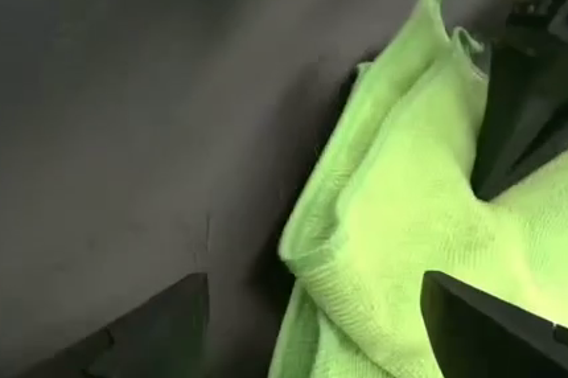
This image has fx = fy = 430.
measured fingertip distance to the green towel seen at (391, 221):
0.083 meters.
